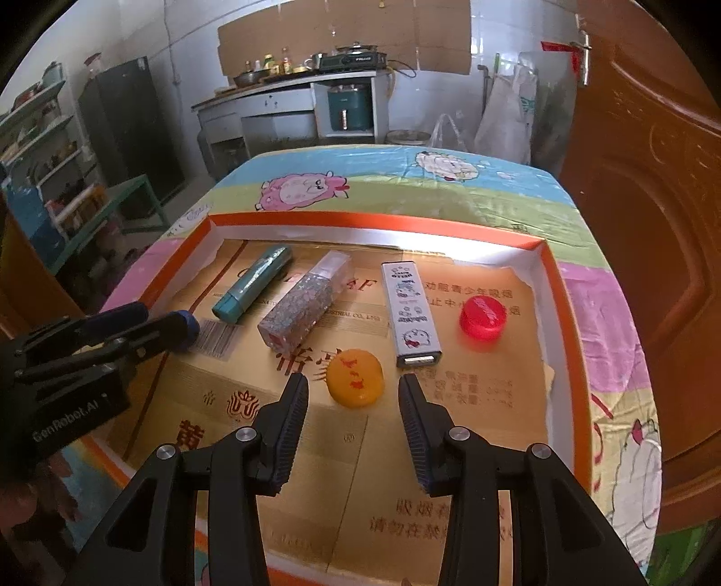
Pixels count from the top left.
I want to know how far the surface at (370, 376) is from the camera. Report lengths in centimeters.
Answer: 13.6
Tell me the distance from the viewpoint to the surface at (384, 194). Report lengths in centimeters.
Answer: 28.6
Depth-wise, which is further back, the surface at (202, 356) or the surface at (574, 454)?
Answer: surface at (202, 356)
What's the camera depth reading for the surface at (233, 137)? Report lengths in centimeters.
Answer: 141.5
